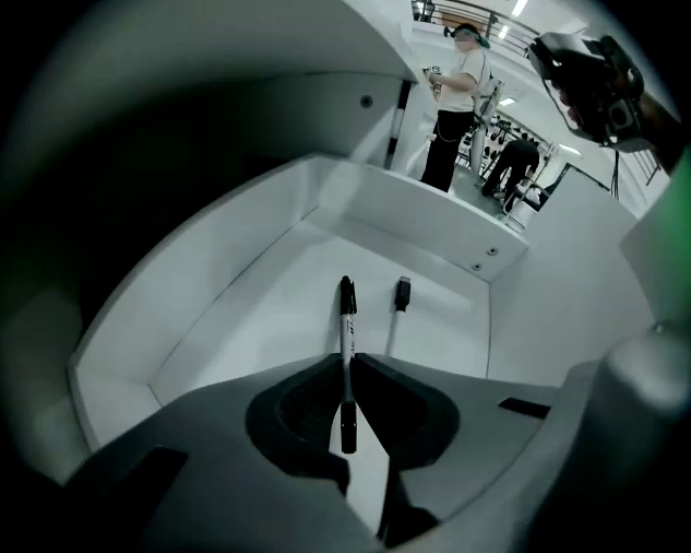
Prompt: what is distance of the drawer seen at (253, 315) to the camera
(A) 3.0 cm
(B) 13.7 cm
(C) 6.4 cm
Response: B

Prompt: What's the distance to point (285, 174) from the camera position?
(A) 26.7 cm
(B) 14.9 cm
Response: B

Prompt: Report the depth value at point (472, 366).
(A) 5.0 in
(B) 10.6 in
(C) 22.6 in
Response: A

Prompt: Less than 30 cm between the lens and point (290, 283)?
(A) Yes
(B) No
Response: A

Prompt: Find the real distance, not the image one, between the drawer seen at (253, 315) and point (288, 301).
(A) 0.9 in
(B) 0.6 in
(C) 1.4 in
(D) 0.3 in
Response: C

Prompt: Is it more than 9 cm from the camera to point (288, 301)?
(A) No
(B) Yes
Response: B

